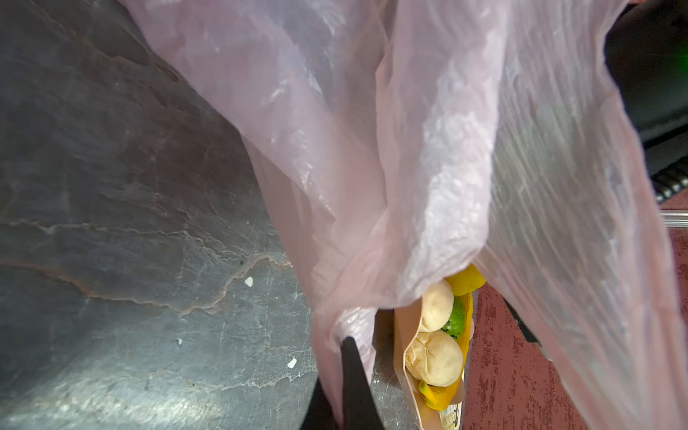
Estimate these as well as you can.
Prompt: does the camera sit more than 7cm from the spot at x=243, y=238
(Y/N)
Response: Y.

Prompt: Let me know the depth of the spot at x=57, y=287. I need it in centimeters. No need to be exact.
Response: I'd estimate 10cm.

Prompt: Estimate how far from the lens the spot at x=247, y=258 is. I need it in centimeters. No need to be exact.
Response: The spot at x=247, y=258 sits about 17cm away.

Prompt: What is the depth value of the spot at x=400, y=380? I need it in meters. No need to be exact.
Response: Around 0.27m.

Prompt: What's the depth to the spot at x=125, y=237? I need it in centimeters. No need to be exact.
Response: About 12cm.

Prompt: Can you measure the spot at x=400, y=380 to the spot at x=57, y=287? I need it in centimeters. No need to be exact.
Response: About 29cm apart.

